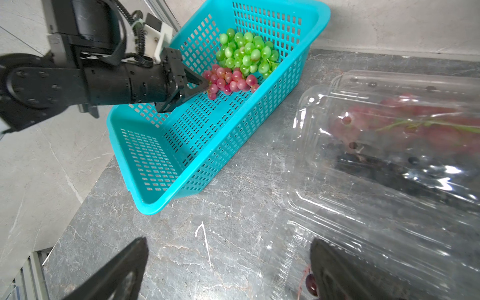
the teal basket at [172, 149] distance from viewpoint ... 376 mm
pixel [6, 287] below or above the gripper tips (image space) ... below
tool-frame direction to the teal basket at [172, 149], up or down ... down
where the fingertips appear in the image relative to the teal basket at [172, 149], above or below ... below
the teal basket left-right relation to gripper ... left
